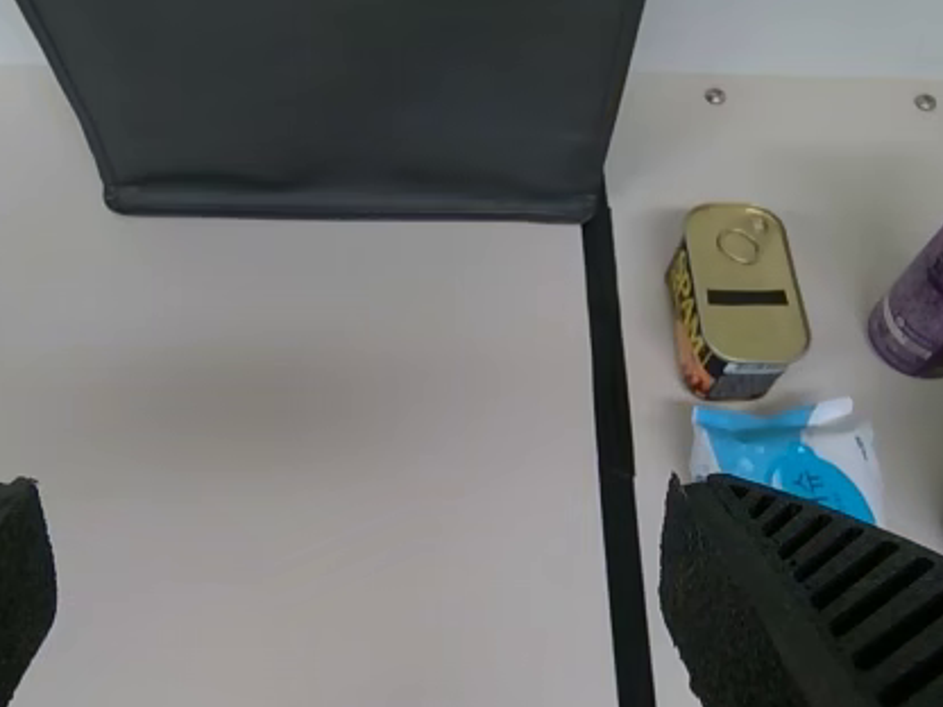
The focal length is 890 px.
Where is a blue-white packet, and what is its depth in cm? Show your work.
Pixel: (810, 452)
Edge pixels: (692, 462), (876, 462)
Size in the image = 876 − 692 = 184 px
True size ≈ 8.4 cm
Distance from the camera = focal length × true size ÷ size in the image = 890 × 8.4 ÷ 184 = 40.6 cm
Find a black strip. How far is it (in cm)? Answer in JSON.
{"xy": [604, 300], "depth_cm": 52.0}
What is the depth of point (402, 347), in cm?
50.4
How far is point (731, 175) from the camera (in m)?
0.562
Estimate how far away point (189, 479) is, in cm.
46.9
